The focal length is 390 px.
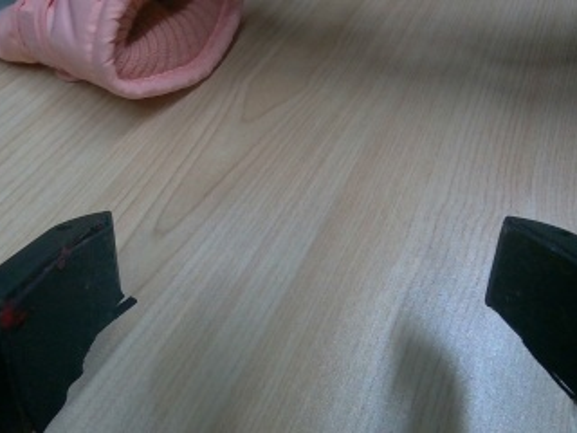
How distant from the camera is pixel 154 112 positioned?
160 millimetres

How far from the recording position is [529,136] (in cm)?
15.7

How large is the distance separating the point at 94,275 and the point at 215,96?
10.9 centimetres

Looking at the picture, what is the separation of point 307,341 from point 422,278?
0.041m

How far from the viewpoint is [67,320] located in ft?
0.225

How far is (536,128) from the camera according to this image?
0.522 feet

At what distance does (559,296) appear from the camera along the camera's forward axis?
74 mm

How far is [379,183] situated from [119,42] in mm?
108

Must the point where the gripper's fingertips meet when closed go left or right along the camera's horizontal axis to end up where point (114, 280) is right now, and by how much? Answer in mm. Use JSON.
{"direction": "left", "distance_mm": 42}

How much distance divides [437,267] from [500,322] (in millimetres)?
22

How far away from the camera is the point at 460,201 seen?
0.139m

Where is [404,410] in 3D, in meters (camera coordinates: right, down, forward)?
(0.030, 0.050, 0.103)

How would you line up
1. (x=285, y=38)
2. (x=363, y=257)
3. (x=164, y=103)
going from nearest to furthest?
1. (x=363, y=257)
2. (x=164, y=103)
3. (x=285, y=38)

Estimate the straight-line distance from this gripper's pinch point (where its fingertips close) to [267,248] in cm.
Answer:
1.7

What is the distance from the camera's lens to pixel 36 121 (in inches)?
6.16

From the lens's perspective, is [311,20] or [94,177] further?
[311,20]

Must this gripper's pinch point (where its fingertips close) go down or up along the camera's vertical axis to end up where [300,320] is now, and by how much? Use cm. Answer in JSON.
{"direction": "down", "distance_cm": 2.3}

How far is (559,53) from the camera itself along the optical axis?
0.611 ft

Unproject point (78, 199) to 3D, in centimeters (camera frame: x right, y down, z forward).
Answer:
(-7.5, -0.6, 13.6)

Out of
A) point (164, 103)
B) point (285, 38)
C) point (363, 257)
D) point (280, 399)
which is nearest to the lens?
point (280, 399)

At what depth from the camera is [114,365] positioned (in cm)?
10.6

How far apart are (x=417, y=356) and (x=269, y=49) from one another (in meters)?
0.146

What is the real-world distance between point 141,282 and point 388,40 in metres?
0.157

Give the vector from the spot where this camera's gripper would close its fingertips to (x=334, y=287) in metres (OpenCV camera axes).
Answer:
(0.011, 0.014, 0.006)

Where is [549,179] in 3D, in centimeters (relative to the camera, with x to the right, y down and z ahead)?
(9.3, -1.3, 14.5)

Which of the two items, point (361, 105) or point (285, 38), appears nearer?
point (361, 105)
